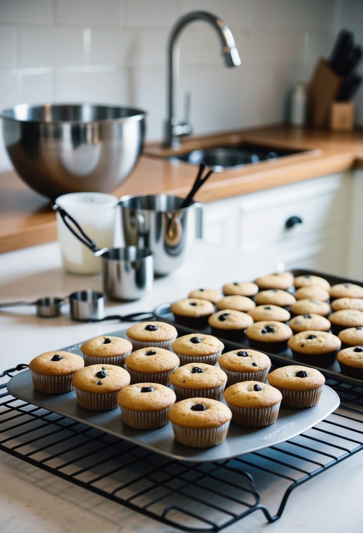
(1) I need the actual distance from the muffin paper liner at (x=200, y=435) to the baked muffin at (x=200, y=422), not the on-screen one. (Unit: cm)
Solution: 1.4 cm
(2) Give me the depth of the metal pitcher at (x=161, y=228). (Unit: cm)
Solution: 159.8 cm
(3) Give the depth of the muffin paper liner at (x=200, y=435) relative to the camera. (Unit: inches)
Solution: 42.4 in
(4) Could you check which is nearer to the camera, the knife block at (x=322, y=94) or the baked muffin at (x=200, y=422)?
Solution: the baked muffin
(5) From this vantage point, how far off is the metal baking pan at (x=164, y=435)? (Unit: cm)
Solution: 111.9 cm
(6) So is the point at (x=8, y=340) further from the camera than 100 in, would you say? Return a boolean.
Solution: false
